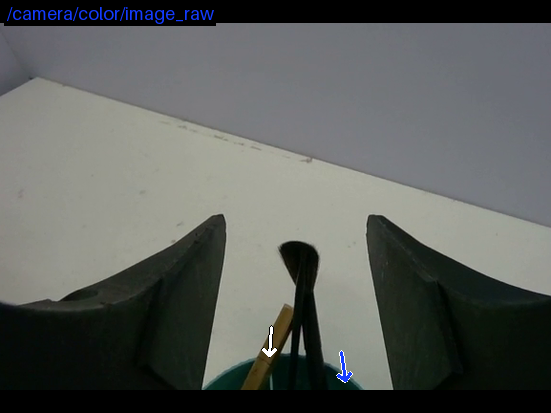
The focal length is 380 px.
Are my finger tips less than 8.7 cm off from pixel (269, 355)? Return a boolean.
False

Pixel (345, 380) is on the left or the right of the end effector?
Right.

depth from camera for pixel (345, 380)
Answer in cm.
25.1 cm.

